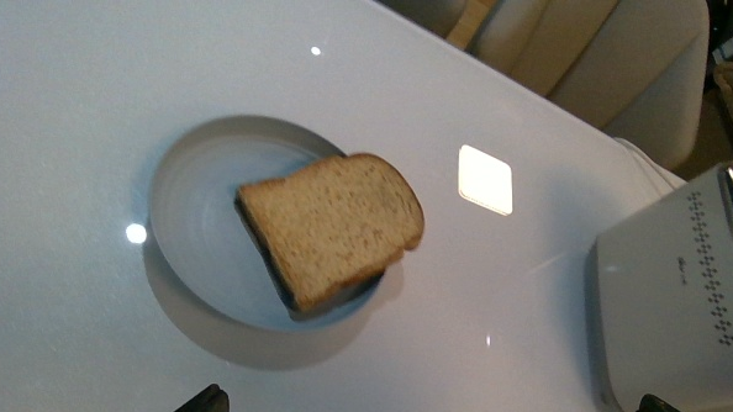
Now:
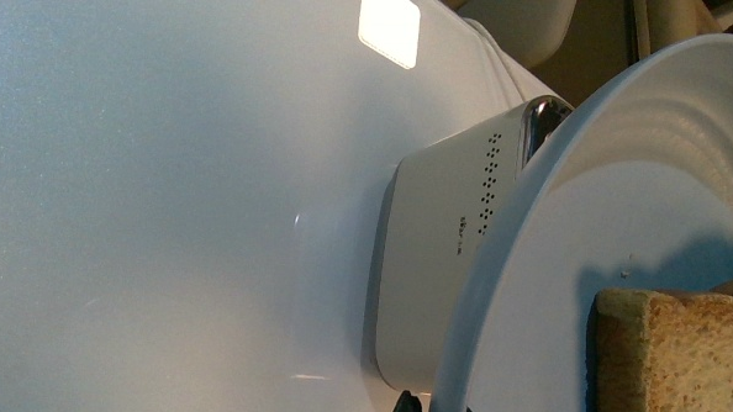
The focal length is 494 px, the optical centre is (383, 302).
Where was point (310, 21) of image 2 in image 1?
[512, 146]
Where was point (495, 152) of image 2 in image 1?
[698, 205]
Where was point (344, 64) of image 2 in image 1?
[539, 173]
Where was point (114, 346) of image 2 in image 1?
[423, 367]
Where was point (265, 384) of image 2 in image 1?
[526, 410]
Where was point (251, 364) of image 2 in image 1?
[513, 392]
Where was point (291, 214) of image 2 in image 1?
[523, 277]
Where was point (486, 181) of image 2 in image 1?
[696, 226]
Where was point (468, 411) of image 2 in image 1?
on the gripper
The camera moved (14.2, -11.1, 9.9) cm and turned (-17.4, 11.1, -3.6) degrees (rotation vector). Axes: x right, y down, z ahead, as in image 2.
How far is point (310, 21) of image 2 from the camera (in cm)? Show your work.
Match in image 1: (512, 146)
Lens distortion: small
Corrected for the turn = (512, 146) rotated by (17.4, -11.1, 3.6) degrees = (441, -26)
Parallax in x = 441 - 310 = 131 px
Pixels from centre = 441 - 383 = 58 px
Depth = (focal length * move right - pixels from centre * move ahead) / parallax = (494 * 14.2 - 58 * 9.9) / 131 = (7014.8 - 574.2) / 131 = 6440.6 / 131 = 49.2 cm
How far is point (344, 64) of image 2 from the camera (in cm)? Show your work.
Match in image 1: (539, 173)
Lens distortion: small
Corrected for the turn = (539, 173) rotated by (17.4, -11.1, 3.6) degrees = (465, 12)
Parallax in x = 465 - 344 = 121 px
Pixels from centre = 465 - 383 = 82 px
Depth = (focal length * move right - pixels from centre * move ahead) / parallax = (494 * 14.2 - 82 * 9.9) / 121 = (7014.8 - 811.8) / 121 = 6203 / 121 = 51.3 cm
